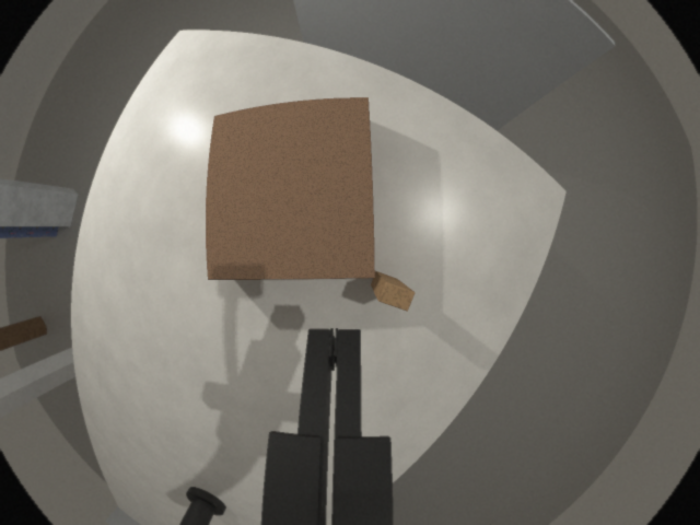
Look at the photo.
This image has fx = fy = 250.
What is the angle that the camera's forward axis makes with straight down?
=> approximately 4 degrees
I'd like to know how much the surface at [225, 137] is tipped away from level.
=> approximately 0 degrees
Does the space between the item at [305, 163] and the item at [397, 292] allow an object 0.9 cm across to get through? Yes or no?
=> no
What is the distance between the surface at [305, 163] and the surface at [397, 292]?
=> approximately 12.7 cm
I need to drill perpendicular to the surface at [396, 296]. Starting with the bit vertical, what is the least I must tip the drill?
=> approximately 0 degrees
